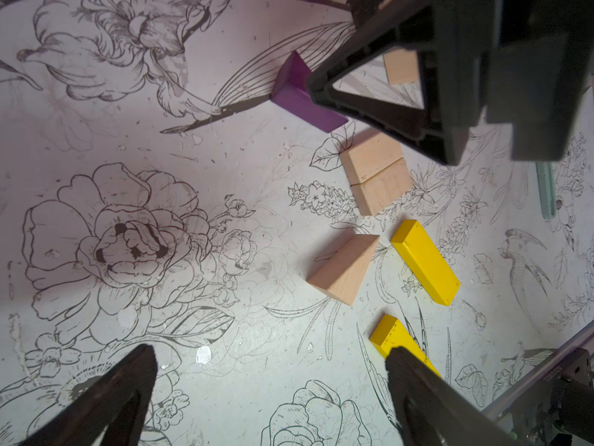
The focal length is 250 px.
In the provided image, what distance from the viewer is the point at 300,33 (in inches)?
8.42

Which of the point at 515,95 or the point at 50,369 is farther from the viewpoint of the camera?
the point at 50,369

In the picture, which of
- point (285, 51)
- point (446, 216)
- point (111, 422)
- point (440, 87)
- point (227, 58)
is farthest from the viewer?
point (446, 216)

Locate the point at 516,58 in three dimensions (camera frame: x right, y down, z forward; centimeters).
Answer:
(6.3, -4.5, 7.8)

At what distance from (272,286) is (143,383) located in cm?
12.1

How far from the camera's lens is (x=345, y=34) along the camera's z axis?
236 millimetres

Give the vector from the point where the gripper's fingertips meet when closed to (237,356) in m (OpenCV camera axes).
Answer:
(-0.036, 0.045, 0.090)

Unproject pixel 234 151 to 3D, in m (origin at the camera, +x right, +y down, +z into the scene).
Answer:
(-0.049, -0.051, 0.186)

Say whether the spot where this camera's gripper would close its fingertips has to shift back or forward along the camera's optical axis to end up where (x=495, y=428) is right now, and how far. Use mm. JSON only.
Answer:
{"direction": "back", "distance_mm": 32}

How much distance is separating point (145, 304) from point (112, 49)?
6.16 inches

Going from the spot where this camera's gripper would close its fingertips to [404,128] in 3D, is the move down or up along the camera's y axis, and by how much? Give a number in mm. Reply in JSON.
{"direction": "up", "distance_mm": 90}

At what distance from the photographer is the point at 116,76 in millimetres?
149

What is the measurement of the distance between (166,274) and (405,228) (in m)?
0.218

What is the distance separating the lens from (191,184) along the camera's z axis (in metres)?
0.171

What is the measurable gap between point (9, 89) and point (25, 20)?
39 mm

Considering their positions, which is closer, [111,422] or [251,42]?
[111,422]

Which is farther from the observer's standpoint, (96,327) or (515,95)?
(96,327)

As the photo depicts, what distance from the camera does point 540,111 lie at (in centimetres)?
8.5

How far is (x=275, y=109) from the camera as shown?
0.202m

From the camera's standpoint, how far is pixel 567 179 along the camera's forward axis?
1.462ft

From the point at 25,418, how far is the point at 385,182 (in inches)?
11.53

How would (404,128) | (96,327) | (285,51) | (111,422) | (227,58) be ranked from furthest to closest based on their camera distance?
1. (285,51)
2. (227,58)
3. (96,327)
4. (404,128)
5. (111,422)

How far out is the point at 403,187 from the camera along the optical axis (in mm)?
249

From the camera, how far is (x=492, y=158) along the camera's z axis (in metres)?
0.347

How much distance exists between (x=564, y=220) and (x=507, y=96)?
19.65 inches

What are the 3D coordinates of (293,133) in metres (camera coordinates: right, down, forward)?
(-0.004, -0.070, 0.210)

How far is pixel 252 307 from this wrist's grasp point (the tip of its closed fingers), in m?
0.100
